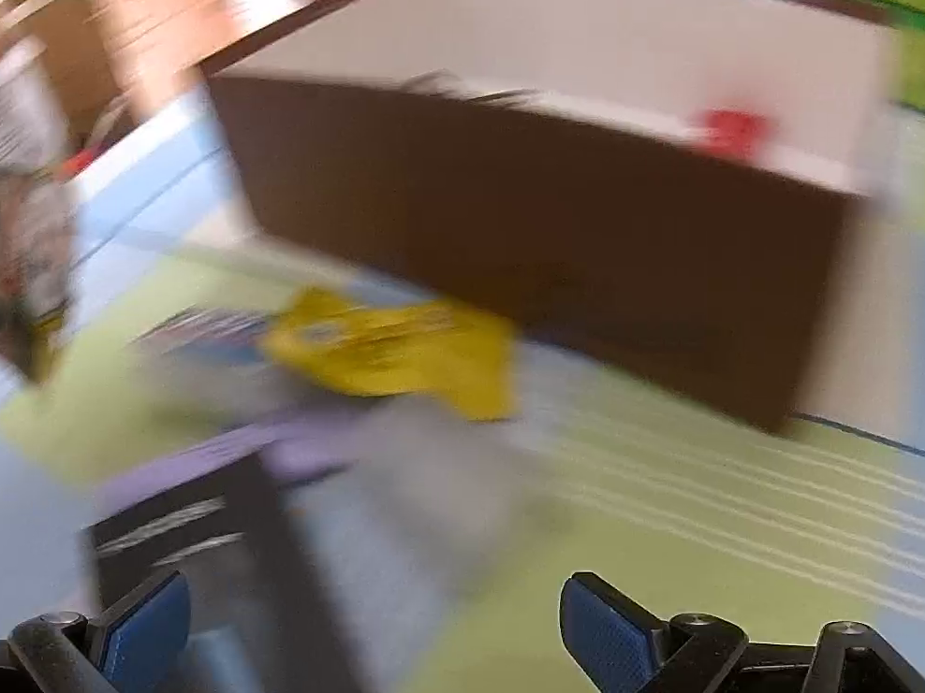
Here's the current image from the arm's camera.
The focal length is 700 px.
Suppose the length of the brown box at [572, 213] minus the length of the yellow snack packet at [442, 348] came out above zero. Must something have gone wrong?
no
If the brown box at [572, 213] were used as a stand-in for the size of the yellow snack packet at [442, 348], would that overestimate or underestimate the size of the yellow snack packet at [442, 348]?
overestimate
